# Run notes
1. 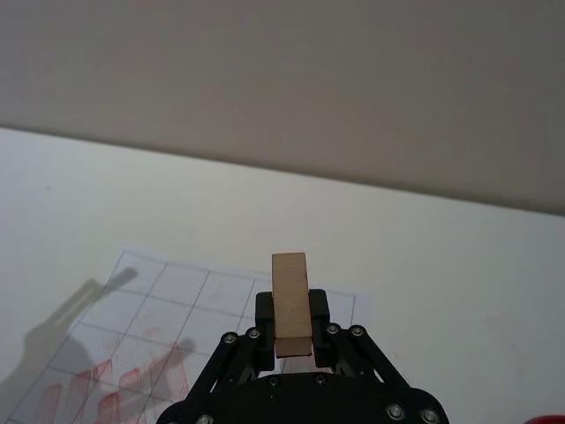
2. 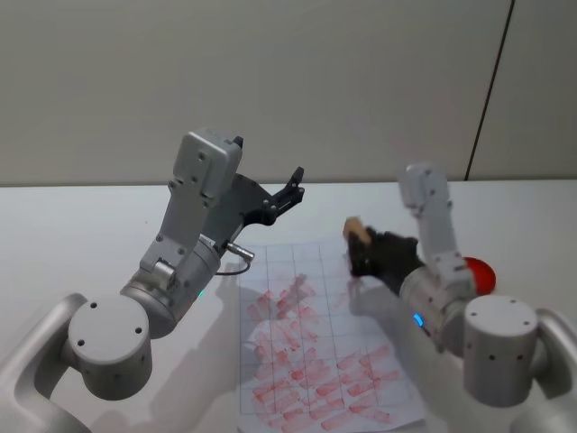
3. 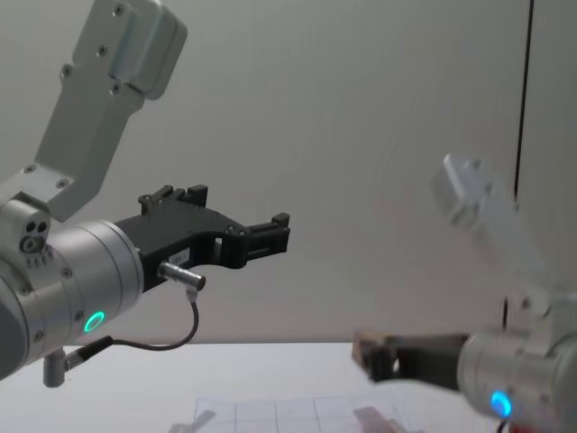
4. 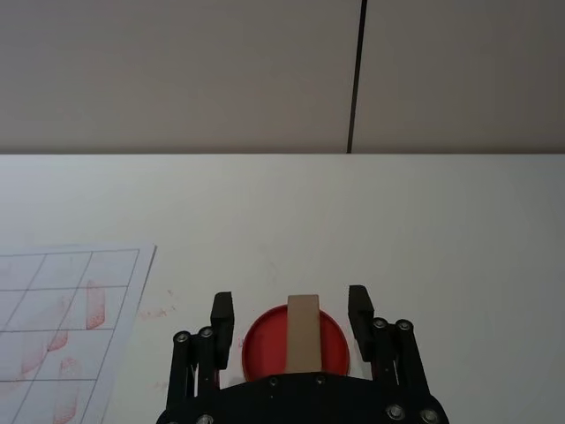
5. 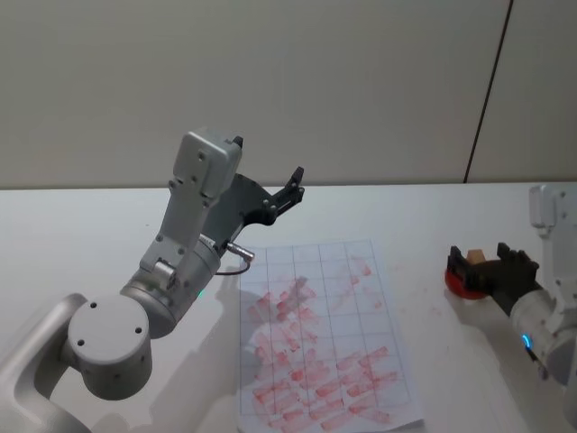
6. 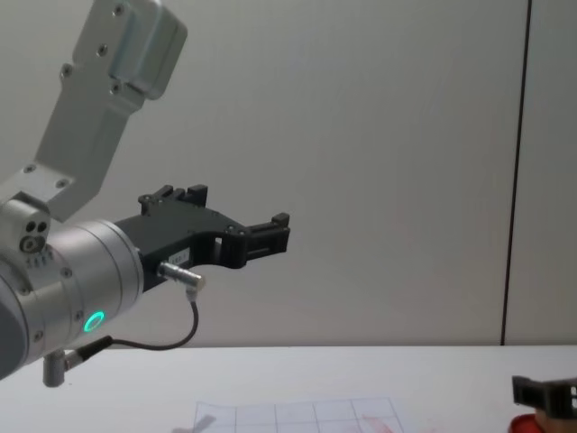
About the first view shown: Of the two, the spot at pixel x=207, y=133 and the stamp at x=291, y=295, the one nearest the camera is the stamp at x=291, y=295.
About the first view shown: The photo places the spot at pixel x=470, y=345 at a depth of 25.1 centimeters.
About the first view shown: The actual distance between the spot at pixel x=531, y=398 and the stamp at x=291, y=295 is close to 19.3 centimeters.
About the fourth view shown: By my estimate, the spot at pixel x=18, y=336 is 24.8 centimeters from the camera.
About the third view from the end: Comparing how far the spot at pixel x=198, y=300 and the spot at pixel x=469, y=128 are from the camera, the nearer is the spot at pixel x=198, y=300.
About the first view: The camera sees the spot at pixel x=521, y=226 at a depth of 32.0 centimeters.
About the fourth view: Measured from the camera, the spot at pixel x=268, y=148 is 38.6 centimeters away.
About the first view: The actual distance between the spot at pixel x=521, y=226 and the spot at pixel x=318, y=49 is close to 24.7 centimeters.
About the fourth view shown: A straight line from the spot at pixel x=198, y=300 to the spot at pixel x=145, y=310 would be 4.0 centimeters long.
